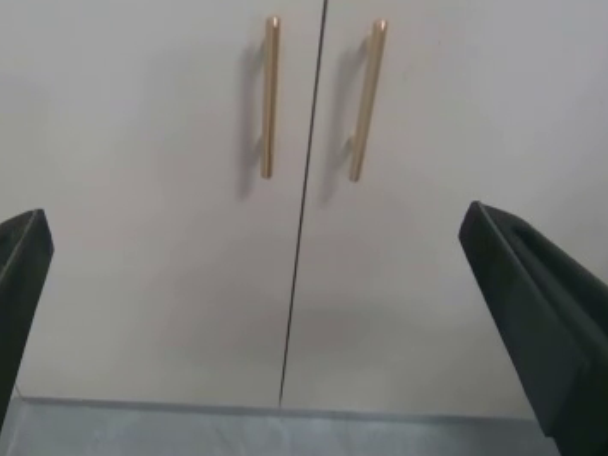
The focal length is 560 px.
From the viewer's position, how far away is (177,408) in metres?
0.904

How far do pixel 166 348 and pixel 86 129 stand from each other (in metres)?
0.337

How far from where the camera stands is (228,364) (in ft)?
2.427

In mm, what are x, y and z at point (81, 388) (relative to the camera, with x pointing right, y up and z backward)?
(-317, -228, -753)

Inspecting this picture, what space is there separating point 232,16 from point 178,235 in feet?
0.773

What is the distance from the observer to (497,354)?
2.460ft

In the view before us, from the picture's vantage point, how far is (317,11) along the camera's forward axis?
42.6cm

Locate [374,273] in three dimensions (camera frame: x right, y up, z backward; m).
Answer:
(0.073, -0.049, -0.631)

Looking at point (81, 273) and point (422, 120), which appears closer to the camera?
point (422, 120)

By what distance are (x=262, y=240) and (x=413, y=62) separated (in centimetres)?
22.7

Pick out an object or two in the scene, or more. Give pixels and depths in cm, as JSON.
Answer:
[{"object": "cabinet doors", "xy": [305, 191], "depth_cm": 54.4}]

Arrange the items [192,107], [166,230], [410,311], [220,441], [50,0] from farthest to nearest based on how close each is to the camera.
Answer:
[220,441] > [410,311] > [166,230] > [192,107] > [50,0]

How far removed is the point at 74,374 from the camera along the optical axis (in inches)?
28.76

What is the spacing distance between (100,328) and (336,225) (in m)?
0.322

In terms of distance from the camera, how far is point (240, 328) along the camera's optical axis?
684mm

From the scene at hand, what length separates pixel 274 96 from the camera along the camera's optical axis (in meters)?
0.440

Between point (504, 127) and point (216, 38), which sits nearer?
point (216, 38)

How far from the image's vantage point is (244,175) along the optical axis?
0.524 metres
